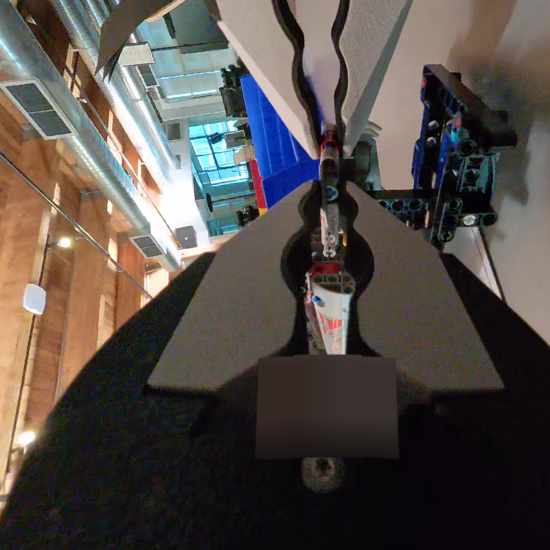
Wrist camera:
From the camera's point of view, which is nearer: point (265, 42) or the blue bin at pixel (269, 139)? It's point (265, 42).
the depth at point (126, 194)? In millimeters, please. The depth is 5174mm.
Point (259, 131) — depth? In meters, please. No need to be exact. Maybe 0.65m.
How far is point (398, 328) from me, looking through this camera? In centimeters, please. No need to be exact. 7cm from the camera.
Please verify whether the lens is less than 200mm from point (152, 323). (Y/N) Y.
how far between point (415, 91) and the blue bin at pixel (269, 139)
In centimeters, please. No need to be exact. Straight line: 50cm.
